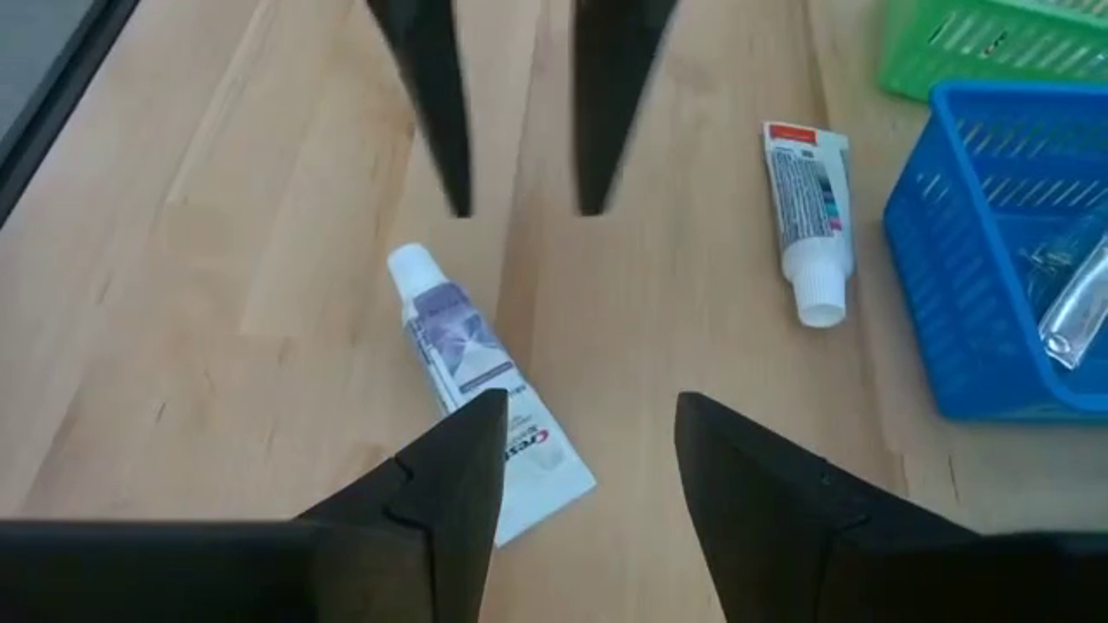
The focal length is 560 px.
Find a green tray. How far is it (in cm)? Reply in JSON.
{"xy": [1025, 40], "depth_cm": 21.6}
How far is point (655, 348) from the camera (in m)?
0.203
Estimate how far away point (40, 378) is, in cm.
19.0
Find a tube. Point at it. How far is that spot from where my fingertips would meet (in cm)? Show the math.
Where the fingertips would meet: at (604, 411), depth ≈ 10.9 cm
Tube: at (805, 149), depth ≈ 24.0 cm
Ahead = object depth − fingertip depth = 24.0 − 10.9 = 13.1 cm
Right of the fingertips ≈ 9.9 cm
Down from the fingertips ≈ -9.0 cm
Straight-line distance = √(ahead² + right² + down²) = √(13.1² + 9.9² + (-9.0)²) = 18.7 cm
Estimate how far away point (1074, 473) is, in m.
0.188
